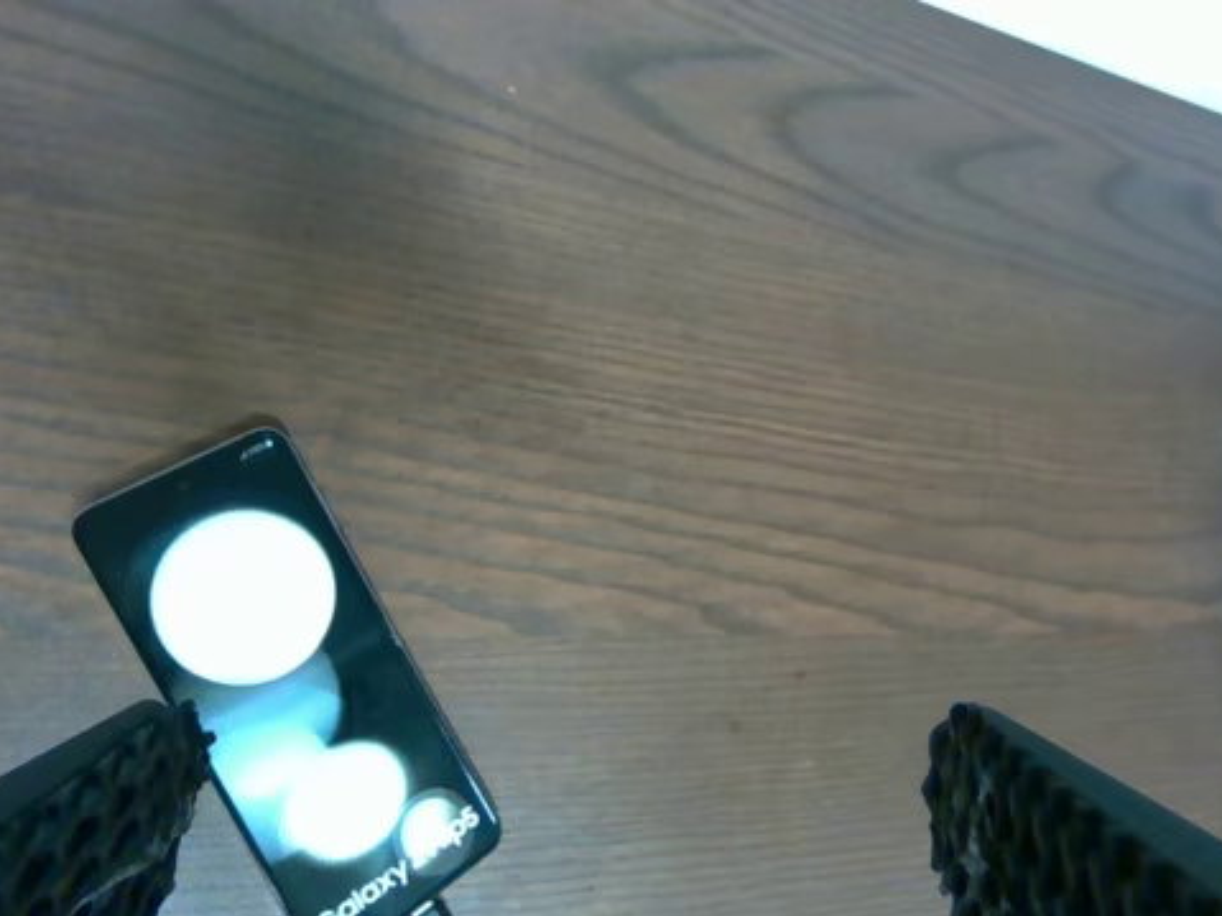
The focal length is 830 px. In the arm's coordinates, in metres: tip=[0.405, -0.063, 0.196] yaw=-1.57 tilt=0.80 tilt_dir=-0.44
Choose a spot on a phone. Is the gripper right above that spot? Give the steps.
Phone: pixel (213, 544)
Going straight down, the gripper lands at: (324, 698)
Gap right in the image ~ -0.038 m
Gap up in the image ~ 0.048 m
Image right, in the arm's axes = (cos(yaw), sin(yaw)) = (cos(-1.57), sin(-1.57)) = (0.001, -1.000)
Image up, in the arm's axes = (-sin(yaw), cos(yaw)) = (1.000, 0.001)
Move = gap right * image right + gap up * image up = -0.038 * (0.001, -1.000) + 0.048 * (1.000, 0.001) = (0.048, 0.038) m
Target = tip + move = (0.405, -0.063) + (0.048, 0.038) = (0.453, -0.025) m
Length of the move = sqrt(0.048**2 + 0.038**2) = 0.061 m
Lined up (within 0.02 m)? 0.061 >= 0.02, so no
